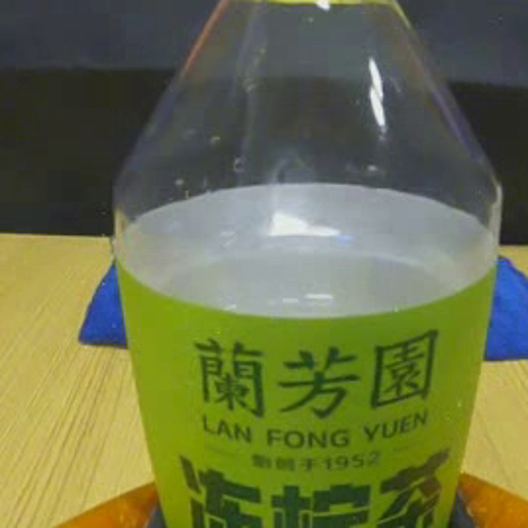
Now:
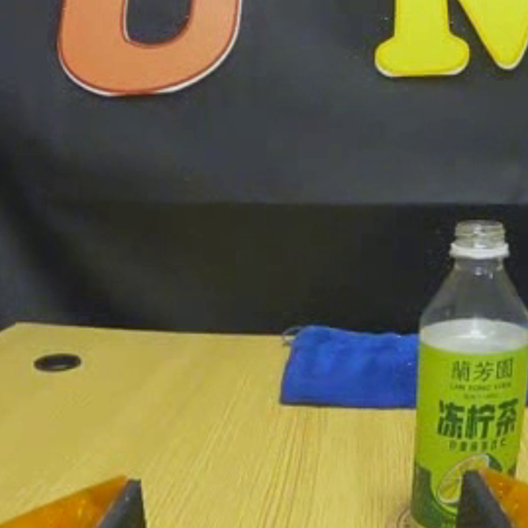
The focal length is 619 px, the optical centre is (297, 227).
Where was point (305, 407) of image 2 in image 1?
[107, 349]
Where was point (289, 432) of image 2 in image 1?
[81, 382]
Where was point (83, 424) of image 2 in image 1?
out of view
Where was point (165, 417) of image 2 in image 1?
out of view
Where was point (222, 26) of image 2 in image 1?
out of view
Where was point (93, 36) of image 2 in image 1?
out of view
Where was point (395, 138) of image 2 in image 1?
out of view
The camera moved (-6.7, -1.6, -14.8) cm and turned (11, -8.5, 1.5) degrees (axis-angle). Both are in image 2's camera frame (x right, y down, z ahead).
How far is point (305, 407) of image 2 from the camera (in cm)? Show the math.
In image 1: (107, 349)
Lens distortion: too large to triangulate
Estimated depth ≈ 49.7 cm
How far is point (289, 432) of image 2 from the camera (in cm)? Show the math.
In image 1: (81, 382)
Lens distortion: too large to triangulate
Estimated depth ≈ 44.8 cm
